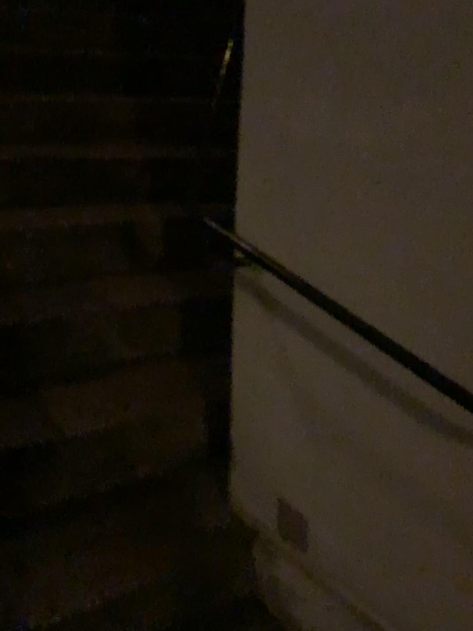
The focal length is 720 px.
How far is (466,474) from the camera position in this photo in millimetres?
1165

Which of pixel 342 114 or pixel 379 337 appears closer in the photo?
pixel 379 337

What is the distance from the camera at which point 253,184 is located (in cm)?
148

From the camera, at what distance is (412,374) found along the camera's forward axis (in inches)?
42.4

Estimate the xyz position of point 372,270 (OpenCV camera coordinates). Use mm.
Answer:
(238, -78, 1261)

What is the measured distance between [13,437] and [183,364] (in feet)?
1.92

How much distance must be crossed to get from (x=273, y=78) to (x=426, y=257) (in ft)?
1.59

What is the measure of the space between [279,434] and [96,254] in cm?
104

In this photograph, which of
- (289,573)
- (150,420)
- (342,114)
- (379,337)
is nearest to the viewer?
(379,337)

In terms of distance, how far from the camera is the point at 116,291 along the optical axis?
2.20 metres

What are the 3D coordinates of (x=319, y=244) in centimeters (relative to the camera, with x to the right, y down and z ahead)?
(16, -13, 135)

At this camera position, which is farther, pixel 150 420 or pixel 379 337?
pixel 150 420

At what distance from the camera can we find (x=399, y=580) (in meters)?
1.32

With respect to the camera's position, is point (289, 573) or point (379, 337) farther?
point (289, 573)

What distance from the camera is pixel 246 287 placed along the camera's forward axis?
156 centimetres

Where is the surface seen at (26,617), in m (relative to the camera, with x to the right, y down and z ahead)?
(-0.41, 0.60, 1.41)

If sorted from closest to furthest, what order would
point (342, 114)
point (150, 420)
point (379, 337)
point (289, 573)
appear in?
1. point (379, 337)
2. point (342, 114)
3. point (289, 573)
4. point (150, 420)

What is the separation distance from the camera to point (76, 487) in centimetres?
179

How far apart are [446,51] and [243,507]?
3.62ft

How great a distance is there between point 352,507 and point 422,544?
17cm

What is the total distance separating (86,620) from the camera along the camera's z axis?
1454 mm

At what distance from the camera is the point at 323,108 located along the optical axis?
129cm

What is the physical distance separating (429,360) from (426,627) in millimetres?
492
